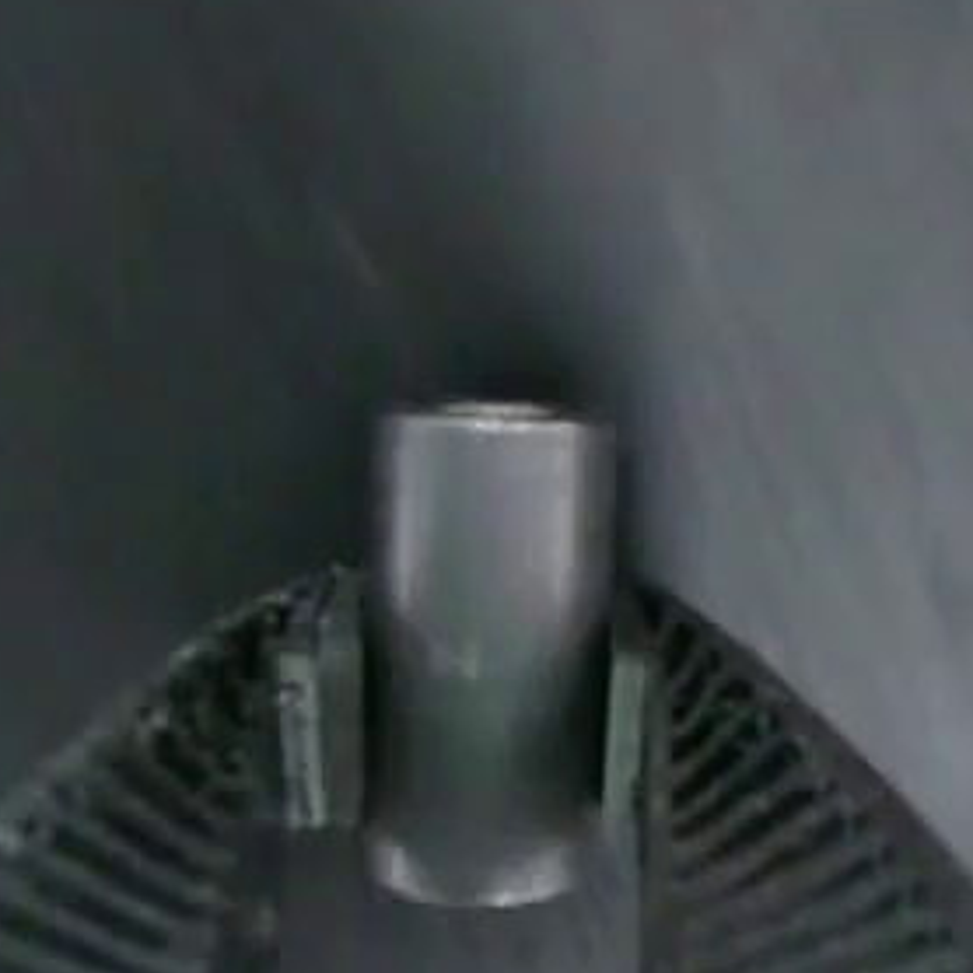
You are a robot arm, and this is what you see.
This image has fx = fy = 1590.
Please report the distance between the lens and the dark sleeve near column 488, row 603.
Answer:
Approximately 12.2cm
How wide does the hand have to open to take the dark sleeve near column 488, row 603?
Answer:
Approximately 1.8cm
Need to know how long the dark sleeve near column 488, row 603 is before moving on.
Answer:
Approximately 4.1cm
